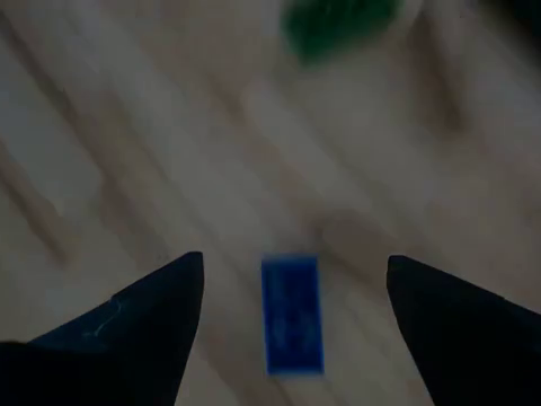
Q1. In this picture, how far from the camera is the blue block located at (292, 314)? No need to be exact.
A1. 0.20 m

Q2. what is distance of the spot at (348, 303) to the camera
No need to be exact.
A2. 0.22 m

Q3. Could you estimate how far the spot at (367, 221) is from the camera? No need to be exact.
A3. 0.22 m

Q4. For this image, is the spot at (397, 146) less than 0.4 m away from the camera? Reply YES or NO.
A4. YES

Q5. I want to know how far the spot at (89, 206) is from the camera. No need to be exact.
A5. 0.24 m

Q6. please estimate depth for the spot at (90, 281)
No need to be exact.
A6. 0.24 m

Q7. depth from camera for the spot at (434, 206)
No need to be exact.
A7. 0.22 m

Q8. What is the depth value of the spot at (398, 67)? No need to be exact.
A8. 0.23 m

